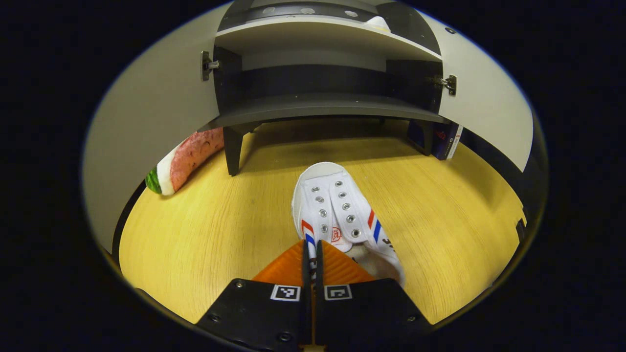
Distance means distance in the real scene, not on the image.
From pixel column 218, row 115 to pixel column 420, row 227 it is 39 cm.
In the comparison between pixel column 292, row 237 and pixel column 308, row 265, the closer to the camera is pixel column 308, row 265.
The estimated depth of pixel column 351, row 183 from the camera is 18 cm.
The actual distance between pixel column 406, row 114 and pixel column 292, row 237 is close to 31 cm.
Between pixel column 339, row 137 and pixel column 406, row 114, the more distant from the lens is pixel column 339, row 137.
As the crow flies, pixel column 351, row 183 to pixel column 308, row 265 is 12 cm.
The camera sees pixel column 420, row 227 at a depth of 19 cm.
